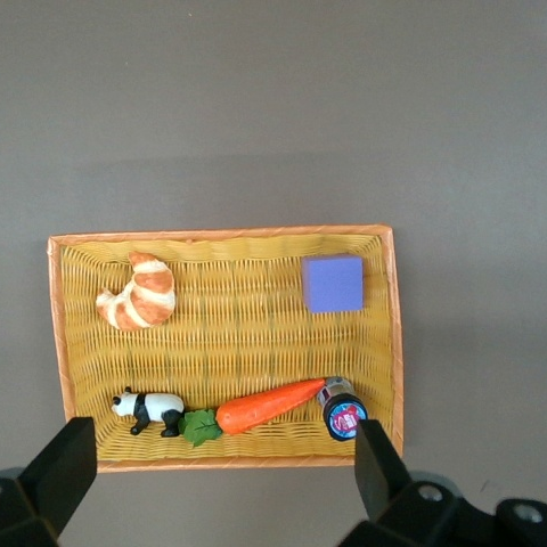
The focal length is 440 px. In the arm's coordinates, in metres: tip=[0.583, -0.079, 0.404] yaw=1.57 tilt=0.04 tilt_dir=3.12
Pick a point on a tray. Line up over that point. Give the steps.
Tray: pixel (241, 335)
Spot straight below the gripper: (245, 311)
Gap right in the image ≈ -0.007 m
Gap up in the image ≈ -0.032 m
Image right, in the arm's axes = (cos(yaw), sin(yaw)) = (cos(1.57), sin(1.57)) = (0.001, 1.000)
Image up, in the arm's axes = (-sin(yaw), cos(yaw)) = (-1.000, 0.001)
Move = gap right × image right + gap up × image up = -0.007 × (0.001, 1.000) + (-0.032) × (-1.000, 0.001) = (0.032, -0.007) m
New position = tip + move = (0.583, -0.079) + (0.032, -0.007) = (0.615, -0.086) m
Distance to move = √(0.032² + (-0.007)²) = 0.033 m
Lined up before the move (within 0.02 m)? 0.033 ≥ 0.02, so no
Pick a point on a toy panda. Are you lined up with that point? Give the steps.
Toy panda: pixel (149, 407)
Spot straight below the gripper: (245, 311)
Gap right in the image ≈ -0.121 m
Gap up in the image ≈ -0.114 m
Image right, in the arm's axes = (cos(yaw), sin(yaw)) = (cos(1.57), sin(1.57)) = (0.001, 1.000)
Image up, in the arm's axes = (-sin(yaw), cos(yaw)) = (-1.000, 0.001)
Move = gap right × image right + gap up × image up = -0.121 × (0.001, 1.000) + (-0.114) × (-1.000, 0.001) = (0.114, -0.121) m
New position = tip + move = (0.583, -0.079) + (0.114, -0.121) = (0.697, -0.200) m
Distance to move = √(0.114² + (-0.121)²) = 0.166 m
Lined up (within 0.02 m)? 0.166 ≥ 0.02, so no
